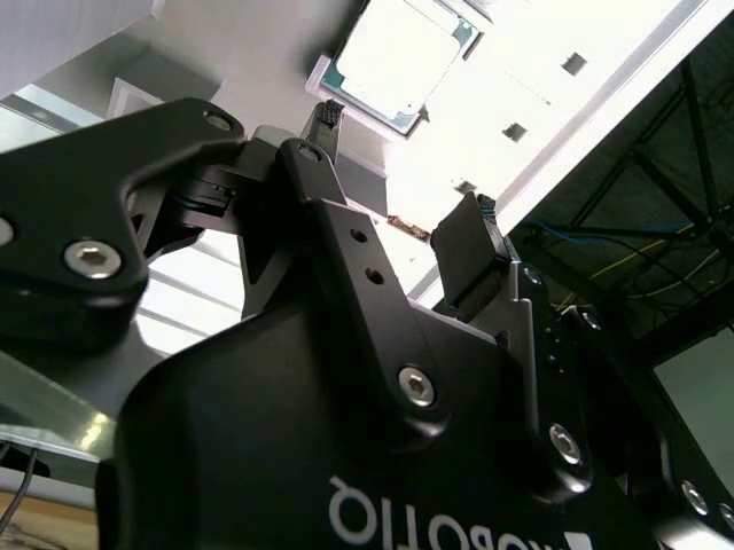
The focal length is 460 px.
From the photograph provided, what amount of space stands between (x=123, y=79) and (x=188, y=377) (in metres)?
0.16

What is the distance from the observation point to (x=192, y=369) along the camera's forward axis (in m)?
0.06

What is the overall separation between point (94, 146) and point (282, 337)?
49mm

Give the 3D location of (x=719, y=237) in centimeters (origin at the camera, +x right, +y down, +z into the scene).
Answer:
(69.3, -7.0, 87.6)

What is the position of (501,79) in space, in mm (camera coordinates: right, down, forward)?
(66, -94, 219)

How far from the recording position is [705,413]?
3.462ft

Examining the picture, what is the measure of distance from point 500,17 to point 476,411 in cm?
18.4

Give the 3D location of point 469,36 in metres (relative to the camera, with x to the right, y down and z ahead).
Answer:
(0.044, -0.100, 0.191)

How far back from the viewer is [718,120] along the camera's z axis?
3.547 feet

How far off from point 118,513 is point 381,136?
208 mm

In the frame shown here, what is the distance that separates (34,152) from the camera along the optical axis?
7.3 cm

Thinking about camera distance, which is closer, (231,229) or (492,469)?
(492,469)

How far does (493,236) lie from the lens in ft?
0.47

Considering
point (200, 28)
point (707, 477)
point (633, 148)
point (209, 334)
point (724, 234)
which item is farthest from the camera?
point (633, 148)

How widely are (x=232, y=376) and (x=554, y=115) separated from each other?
8.76 inches

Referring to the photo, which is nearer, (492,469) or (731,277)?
(492,469)

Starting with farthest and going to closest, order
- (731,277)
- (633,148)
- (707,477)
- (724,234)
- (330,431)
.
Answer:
(731,277) > (633,148) > (724,234) > (707,477) > (330,431)

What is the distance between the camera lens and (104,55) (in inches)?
7.98

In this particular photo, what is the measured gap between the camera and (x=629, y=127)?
3.522ft

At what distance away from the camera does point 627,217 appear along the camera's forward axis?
1.24m

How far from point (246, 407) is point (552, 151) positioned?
0.23 m

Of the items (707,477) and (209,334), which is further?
(209,334)

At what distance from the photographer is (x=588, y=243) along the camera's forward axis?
129.0 centimetres
